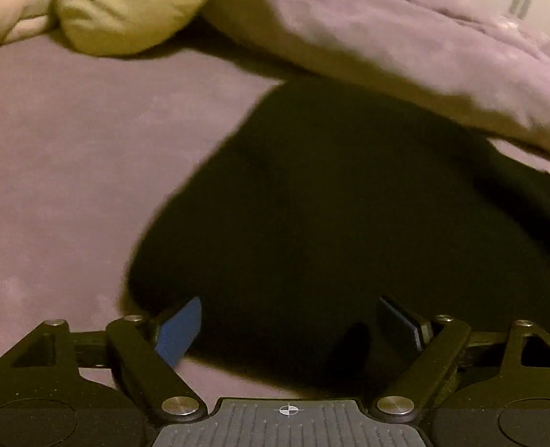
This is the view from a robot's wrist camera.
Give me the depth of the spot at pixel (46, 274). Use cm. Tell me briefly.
The spot at pixel (46, 274) sits about 18.5 centimetres away.

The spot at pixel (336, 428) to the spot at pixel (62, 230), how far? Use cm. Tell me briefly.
21.5 centimetres

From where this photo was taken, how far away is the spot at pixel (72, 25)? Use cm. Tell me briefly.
35.9 centimetres.

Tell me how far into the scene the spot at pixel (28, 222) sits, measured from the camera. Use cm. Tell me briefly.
Looks like 20.5 centimetres.

